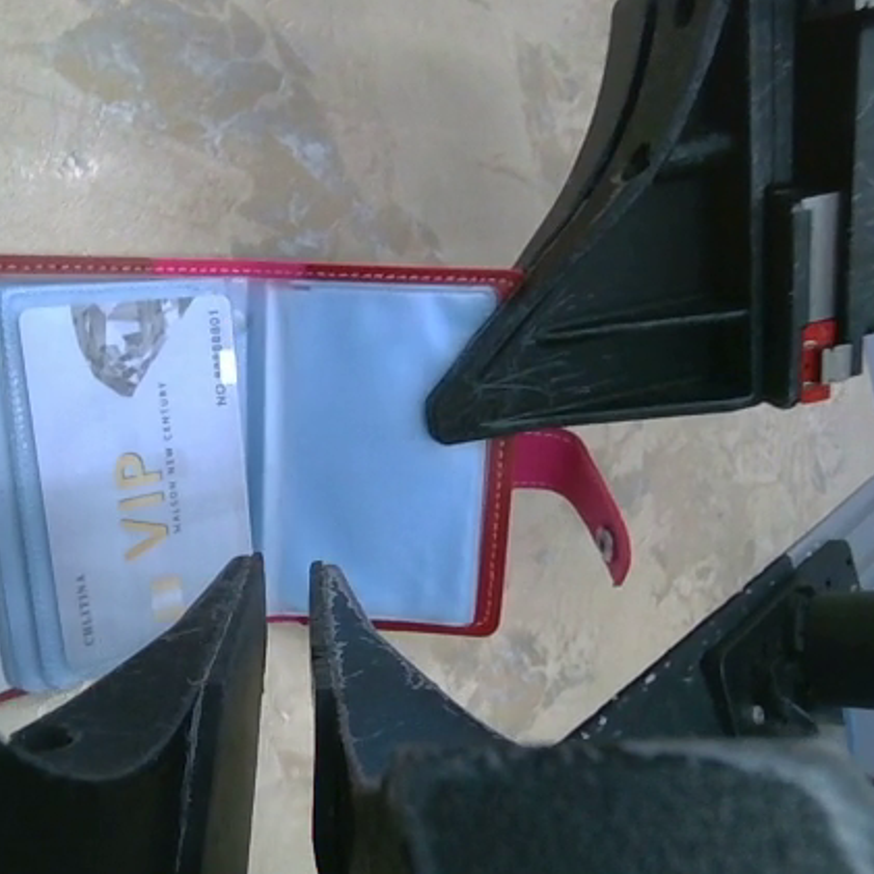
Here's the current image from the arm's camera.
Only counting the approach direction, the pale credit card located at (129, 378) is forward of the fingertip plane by 6cm.
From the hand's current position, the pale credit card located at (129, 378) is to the left.
